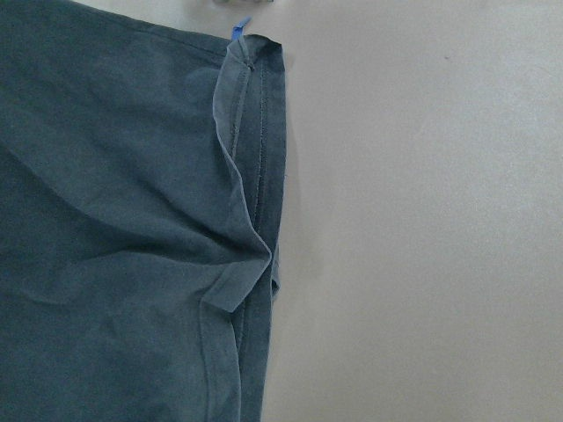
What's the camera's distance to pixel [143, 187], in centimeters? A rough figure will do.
33 centimeters from the camera.
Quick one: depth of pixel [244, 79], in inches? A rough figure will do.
Close to 14 inches.
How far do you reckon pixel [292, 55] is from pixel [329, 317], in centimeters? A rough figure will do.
Roughly 22 centimeters.
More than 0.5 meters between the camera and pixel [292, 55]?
No.
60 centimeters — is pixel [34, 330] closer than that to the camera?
Yes.
